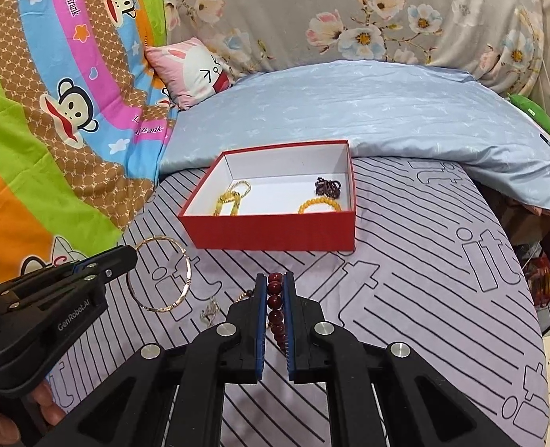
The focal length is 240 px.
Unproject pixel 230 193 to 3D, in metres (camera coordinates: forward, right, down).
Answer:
(0.430, -0.080, -0.053)

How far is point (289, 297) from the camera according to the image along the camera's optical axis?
0.315 ft

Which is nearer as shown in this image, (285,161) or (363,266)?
(363,266)

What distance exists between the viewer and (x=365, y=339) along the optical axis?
21.4 centimetres

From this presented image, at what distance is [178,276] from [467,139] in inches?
23.98

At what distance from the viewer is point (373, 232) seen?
12.15 inches

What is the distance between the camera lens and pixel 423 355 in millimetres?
182

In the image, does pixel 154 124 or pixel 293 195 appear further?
pixel 154 124

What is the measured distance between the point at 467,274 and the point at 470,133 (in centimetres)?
39.3

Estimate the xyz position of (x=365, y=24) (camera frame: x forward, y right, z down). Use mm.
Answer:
(764, 397, -875)

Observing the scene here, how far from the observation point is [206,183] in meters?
0.385

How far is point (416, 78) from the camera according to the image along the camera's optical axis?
73.3 centimetres

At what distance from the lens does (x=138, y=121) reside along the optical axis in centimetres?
61.8

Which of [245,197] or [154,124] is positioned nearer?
[245,197]

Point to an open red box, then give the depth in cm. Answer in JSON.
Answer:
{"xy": [274, 232], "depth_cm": 29.5}

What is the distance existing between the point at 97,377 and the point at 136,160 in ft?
1.675

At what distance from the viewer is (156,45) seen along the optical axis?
782mm

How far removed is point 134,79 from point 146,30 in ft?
0.937

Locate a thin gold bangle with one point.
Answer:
[188,272]

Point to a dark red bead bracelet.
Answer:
[275, 304]
